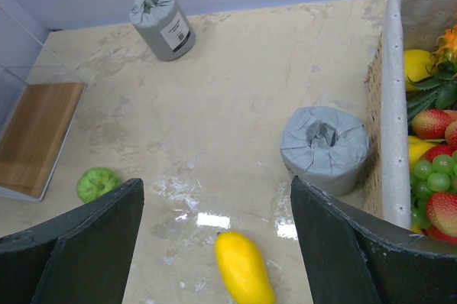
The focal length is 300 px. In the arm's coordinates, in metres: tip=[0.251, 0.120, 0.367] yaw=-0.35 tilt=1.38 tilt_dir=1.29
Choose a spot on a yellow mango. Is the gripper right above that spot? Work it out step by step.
Yellow mango: at (238, 257)
Where the gripper would land: (288, 265)
Error right in the picture: about -0.062 m
Error up in the picture: about 0.007 m
Picture right, in the arm's axes = (cos(yaw), sin(yaw)) = (cos(-0.35), sin(-0.35)) = (0.939, -0.343)
Picture up, in the arm's axes = (-sin(yaw), cos(yaw)) = (0.343, 0.939)
Move = error right * picture right + error up * picture up = -0.062 * (0.939, -0.343) + 0.007 * (0.343, 0.939) = (-0.056, 0.028) m
New position = tip + move = (0.251, 0.120) + (-0.056, 0.028) = (0.195, 0.148) m
Distance to move = sqrt((-0.056)^2 + 0.028^2) = 0.063 m
Lined up (within 0.02 m)? 0.063 >= 0.02, so no
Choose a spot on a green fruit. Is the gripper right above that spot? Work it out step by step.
Green fruit: at (98, 181)
Where the gripper would land: (288, 265)
Error right in the picture: about -0.312 m
Error up in the picture: about 0.142 m
Picture right, in the arm's axes = (cos(yaw), sin(yaw)) = (cos(-0.35), sin(-0.35)) = (0.939, -0.343)
Picture up, in the arm's axes = (-sin(yaw), cos(yaw)) = (0.343, 0.939)
Move = error right * picture right + error up * picture up = -0.312 * (0.939, -0.343) + 0.142 * (0.343, 0.939) = (-0.244, 0.240) m
New position = tip + move = (0.251, 0.120) + (-0.244, 0.240) = (0.007, 0.360) m
Distance to move = sqrt((-0.244)^2 + 0.240^2) = 0.342 m
Lined up (within 0.02 m)? 0.342 >= 0.02, so no
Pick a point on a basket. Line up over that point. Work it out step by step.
Basket: at (420, 11)
Where the gripper would land: (288, 265)
Error right in the picture: about 0.215 m
Error up in the picture: about 0.285 m
Picture right, in the arm's axes = (cos(yaw), sin(yaw)) = (cos(-0.35), sin(-0.35)) = (0.939, -0.343)
Picture up, in the arm's axes = (-sin(yaw), cos(yaw)) = (0.343, 0.939)
Move = error right * picture right + error up * picture up = 0.215 * (0.939, -0.343) + 0.285 * (0.343, 0.939) = (0.300, 0.194) m
New position = tip + move = (0.251, 0.120) + (0.300, 0.194) = (0.551, 0.314) m
Distance to move = sqrt(0.300^2 + 0.194^2) = 0.357 m
Lined up before moving (within 0.02 m)? 0.357 >= 0.02, so no
